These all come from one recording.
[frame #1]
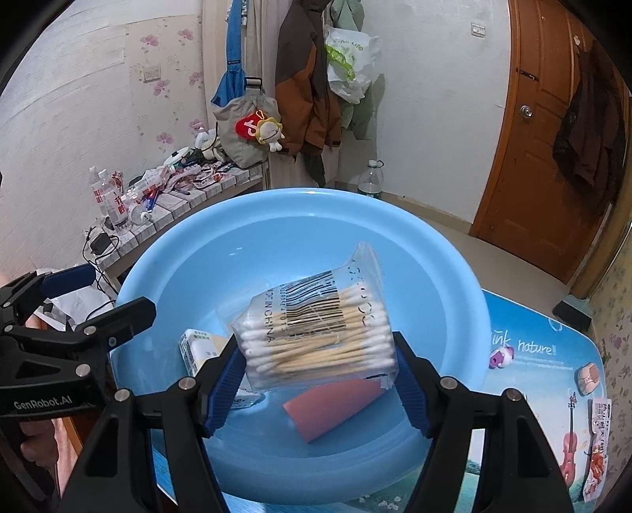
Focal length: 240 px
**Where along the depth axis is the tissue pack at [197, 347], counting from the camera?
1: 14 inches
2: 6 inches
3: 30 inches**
2

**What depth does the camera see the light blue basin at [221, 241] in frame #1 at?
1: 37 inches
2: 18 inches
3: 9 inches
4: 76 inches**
3

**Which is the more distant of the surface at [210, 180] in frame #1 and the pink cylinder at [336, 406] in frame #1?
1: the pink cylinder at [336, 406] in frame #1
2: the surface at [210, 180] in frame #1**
2

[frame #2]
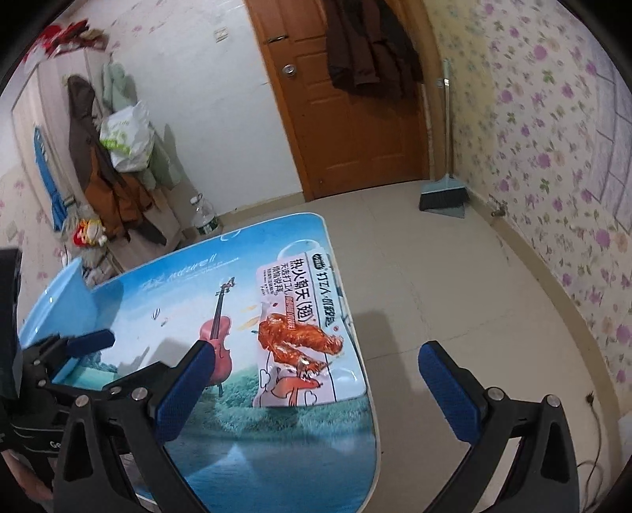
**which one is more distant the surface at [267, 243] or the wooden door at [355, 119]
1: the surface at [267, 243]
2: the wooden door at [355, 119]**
2

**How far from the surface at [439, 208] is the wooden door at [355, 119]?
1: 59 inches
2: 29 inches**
2

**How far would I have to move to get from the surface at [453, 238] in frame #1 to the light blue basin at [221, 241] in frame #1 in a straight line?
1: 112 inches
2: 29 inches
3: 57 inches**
3

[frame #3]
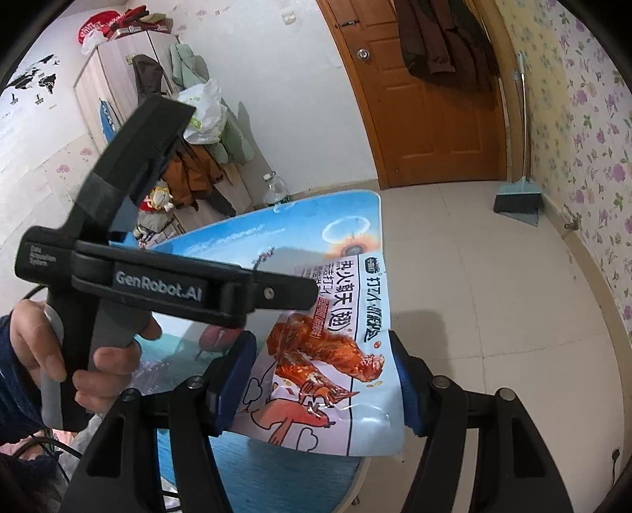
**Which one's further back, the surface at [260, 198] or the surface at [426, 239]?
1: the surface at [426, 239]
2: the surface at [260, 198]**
2

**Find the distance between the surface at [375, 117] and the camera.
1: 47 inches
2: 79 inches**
1

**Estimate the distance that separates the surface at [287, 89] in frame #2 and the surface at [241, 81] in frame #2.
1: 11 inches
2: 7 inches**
1

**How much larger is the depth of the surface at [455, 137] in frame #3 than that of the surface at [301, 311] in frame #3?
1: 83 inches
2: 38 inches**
2

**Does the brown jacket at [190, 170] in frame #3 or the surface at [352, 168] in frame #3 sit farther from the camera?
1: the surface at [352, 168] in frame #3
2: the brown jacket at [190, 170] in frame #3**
1

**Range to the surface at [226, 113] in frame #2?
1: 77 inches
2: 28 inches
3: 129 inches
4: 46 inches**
4

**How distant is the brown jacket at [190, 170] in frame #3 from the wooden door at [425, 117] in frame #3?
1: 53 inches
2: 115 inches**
1

